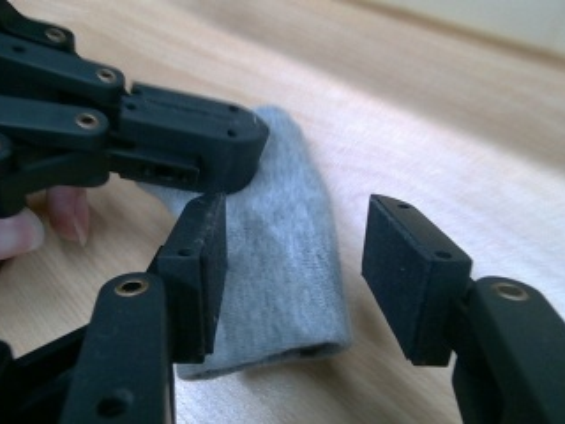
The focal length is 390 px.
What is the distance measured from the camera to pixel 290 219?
0.108 meters

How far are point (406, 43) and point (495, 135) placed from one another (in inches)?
2.22

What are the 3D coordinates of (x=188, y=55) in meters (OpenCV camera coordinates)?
(-0.048, -0.079, 0.191)

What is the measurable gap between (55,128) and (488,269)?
0.124 meters

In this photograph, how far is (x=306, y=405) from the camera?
0.110m

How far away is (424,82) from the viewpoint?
153 mm

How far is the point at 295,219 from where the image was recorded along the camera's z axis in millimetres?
108

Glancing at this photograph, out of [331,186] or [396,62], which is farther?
[396,62]

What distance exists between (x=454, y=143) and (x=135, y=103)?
107mm

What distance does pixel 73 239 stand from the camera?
14.4 cm

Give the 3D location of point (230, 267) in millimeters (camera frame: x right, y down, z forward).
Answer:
(-14, 15, 104)

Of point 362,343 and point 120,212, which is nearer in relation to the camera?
point 362,343

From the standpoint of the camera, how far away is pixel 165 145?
0.102 metres

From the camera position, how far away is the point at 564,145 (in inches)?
5.09

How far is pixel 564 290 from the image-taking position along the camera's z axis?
0.361 ft

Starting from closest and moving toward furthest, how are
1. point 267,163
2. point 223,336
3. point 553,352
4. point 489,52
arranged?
1. point 553,352
2. point 223,336
3. point 267,163
4. point 489,52

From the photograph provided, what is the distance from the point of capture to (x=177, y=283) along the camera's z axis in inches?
2.69

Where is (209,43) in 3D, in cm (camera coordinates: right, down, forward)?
(-3.7, -8.5, 19.1)

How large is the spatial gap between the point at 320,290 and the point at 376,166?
6.2 centimetres

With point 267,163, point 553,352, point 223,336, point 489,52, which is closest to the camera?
point 553,352

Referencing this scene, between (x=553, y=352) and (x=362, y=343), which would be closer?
(x=553, y=352)

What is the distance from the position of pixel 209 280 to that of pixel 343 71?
122 millimetres

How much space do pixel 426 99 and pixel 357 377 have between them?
0.339 feet
